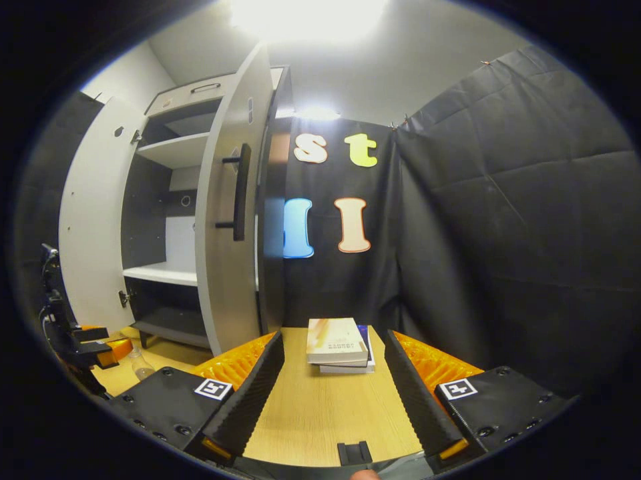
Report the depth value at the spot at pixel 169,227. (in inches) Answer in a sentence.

From where the picture was taken, the spot at pixel 169,227 is about 30.1 in away.

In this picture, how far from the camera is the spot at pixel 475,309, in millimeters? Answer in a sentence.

The spot at pixel 475,309 has a depth from the camera of 589 mm.

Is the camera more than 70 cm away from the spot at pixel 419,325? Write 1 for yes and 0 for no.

1

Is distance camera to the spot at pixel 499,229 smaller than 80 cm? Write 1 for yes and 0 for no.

1

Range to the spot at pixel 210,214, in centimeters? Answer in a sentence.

The camera sees the spot at pixel 210,214 at a depth of 24.1 cm.

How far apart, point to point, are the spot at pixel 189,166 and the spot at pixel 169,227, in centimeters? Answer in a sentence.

A straight line from the spot at pixel 189,166 to the spot at pixel 169,227 would be 31.5 cm long.

